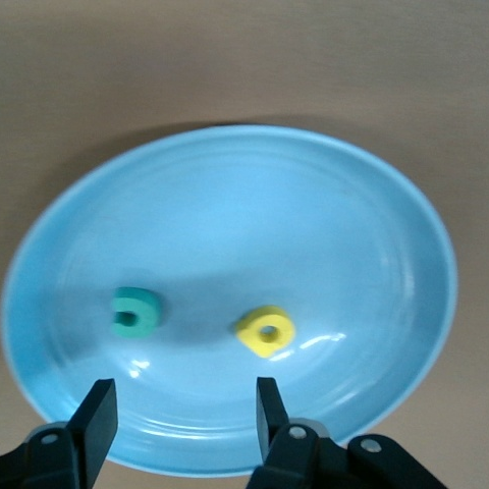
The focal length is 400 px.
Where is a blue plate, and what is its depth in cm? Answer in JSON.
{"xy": [230, 221], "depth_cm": 17.0}
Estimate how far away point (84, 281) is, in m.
0.178
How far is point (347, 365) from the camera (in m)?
0.214
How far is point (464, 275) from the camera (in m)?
0.198
